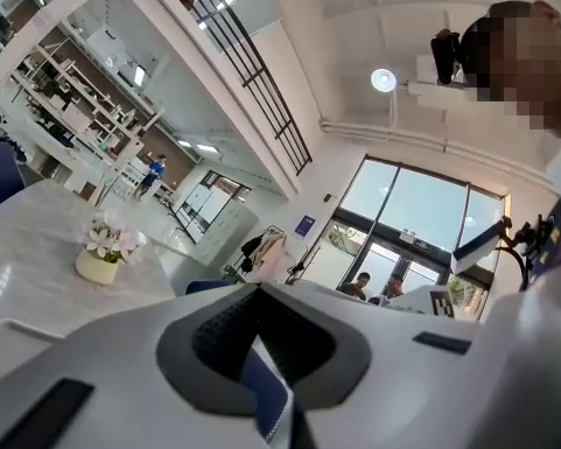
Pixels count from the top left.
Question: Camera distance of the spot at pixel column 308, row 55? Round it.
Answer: 3.1m

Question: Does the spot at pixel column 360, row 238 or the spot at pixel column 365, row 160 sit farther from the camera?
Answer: The spot at pixel column 365, row 160

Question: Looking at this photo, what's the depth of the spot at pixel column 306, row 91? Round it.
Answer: 3.7m

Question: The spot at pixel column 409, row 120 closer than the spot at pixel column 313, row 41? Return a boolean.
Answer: False

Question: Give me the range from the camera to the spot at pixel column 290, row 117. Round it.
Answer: 3.5m

